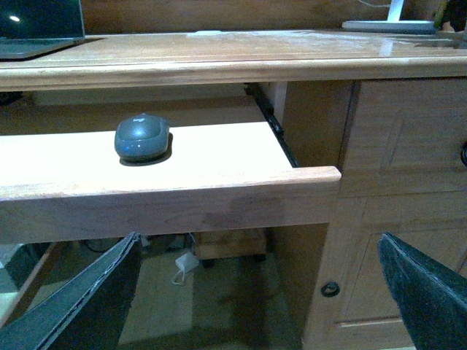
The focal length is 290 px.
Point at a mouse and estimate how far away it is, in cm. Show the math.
Location: (141, 135)
Endpoints: (114, 137), (168, 137)
Size in the image = 168 - 114 = 54 px
Physical size ≈ 5.5 cm
Distance = focal length · physical size / size in the image = 290 · 5.5 / 54 = 29.5 cm
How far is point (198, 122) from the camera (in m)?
0.39
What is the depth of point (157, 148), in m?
0.30
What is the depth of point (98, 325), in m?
0.07
